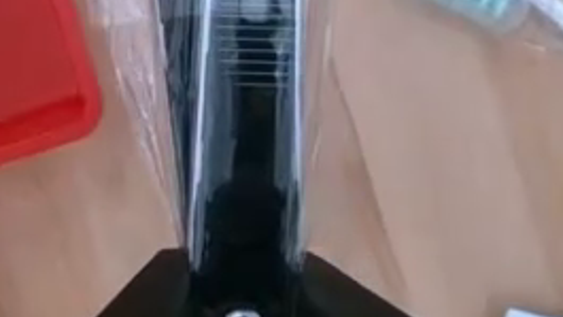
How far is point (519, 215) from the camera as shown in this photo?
236 millimetres

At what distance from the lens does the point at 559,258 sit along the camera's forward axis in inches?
9.38

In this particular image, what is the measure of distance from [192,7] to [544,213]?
177mm

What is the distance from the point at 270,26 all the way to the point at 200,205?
2.6 cm

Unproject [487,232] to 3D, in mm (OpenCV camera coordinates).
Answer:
(65, 24, 235)

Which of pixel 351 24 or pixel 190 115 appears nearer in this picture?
pixel 190 115

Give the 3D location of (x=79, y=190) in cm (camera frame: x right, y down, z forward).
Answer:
(-6.7, 1.1, 22.2)

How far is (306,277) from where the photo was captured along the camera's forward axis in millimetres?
96

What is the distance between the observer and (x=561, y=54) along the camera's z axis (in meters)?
0.232

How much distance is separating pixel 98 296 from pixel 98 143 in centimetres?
5.1

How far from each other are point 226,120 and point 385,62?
143 millimetres

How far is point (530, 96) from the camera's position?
234 millimetres

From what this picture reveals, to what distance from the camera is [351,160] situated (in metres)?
0.230

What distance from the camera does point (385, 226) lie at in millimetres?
232

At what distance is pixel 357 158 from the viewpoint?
230 millimetres

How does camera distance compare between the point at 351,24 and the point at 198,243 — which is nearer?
the point at 198,243
